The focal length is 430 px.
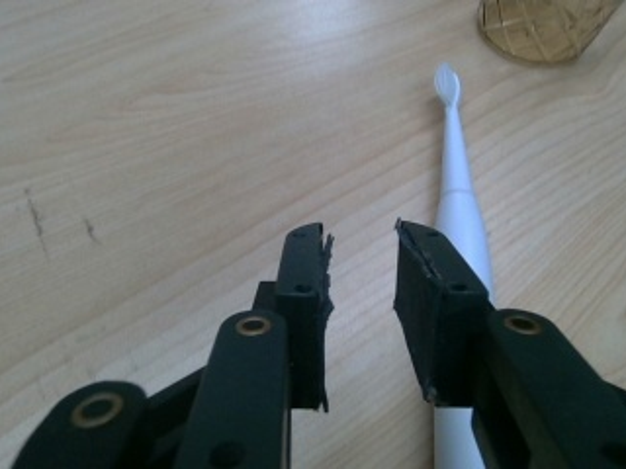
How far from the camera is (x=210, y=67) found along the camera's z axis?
0.816 ft

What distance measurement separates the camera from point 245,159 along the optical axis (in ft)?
0.722

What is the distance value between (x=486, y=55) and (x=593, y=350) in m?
0.179

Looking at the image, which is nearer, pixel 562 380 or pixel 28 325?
pixel 562 380

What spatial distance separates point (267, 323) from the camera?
0.242ft

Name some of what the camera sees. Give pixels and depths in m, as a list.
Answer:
- counter [145,118]: 0.231 m
- electric toothbrush [458,186]: 0.200 m

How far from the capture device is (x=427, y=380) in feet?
0.267

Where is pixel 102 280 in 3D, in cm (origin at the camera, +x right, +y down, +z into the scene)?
(-9.4, 2.0, 18.9)

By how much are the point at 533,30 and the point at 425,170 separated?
110 millimetres

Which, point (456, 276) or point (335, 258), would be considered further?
point (335, 258)

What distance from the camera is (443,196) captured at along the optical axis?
0.202 m

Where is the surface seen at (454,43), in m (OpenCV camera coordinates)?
(0.088, -0.119, 0.262)

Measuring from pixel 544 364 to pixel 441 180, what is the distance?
0.157 m

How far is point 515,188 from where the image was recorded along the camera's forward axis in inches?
8.45

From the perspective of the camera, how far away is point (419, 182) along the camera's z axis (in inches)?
8.48

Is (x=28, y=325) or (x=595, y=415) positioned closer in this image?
(x=595, y=415)

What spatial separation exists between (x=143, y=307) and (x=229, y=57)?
155 mm

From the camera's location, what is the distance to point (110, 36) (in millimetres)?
260
